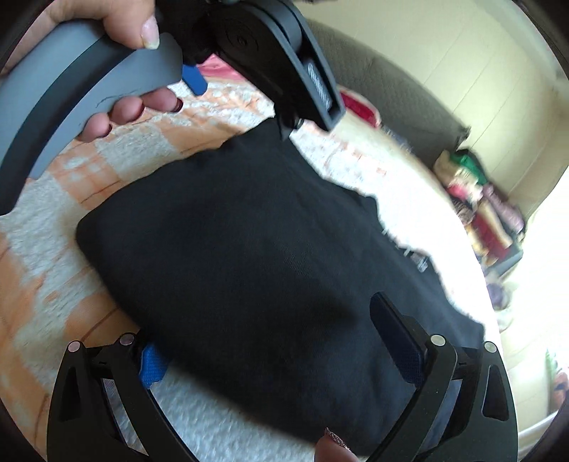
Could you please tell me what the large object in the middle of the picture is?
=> It is a piece of dark fabric that looks like a garment.
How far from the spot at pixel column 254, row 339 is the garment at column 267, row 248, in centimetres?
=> roughly 4.8 cm
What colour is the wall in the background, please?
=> The wall is a cream or off-white colour.
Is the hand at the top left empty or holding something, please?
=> Holding a device
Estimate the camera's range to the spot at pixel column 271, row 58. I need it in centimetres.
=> roughly 7.4 cm
